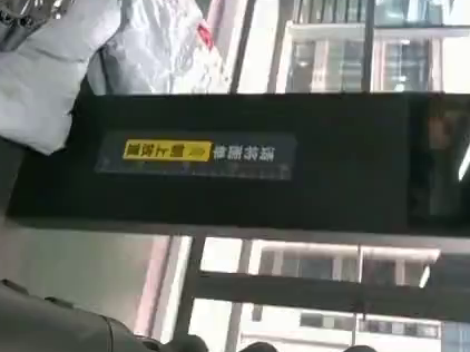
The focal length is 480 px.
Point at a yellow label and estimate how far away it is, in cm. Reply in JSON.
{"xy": [142, 150], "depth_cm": 48.6}
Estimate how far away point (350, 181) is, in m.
0.434
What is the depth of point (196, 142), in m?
0.477
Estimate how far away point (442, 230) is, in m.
0.404
